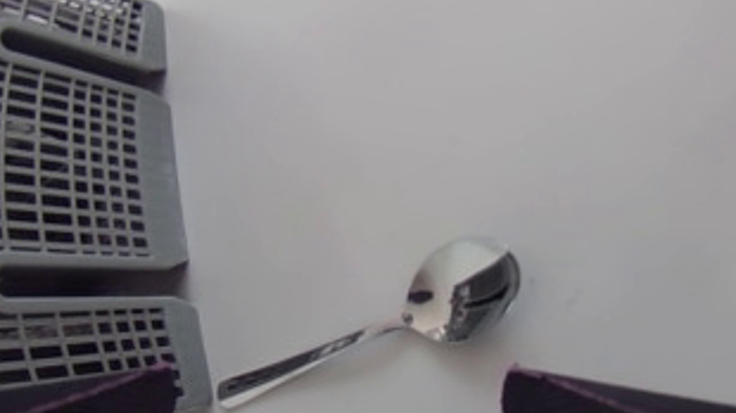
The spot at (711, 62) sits 13.1 cm from the camera.
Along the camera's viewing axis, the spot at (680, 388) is 12.6 cm out.
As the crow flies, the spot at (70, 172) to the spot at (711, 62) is 22.5 cm.
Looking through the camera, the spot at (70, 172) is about 18.7 cm away.
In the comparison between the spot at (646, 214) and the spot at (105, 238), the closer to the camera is the spot at (646, 214).
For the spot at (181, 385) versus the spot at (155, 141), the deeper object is the spot at (155, 141).
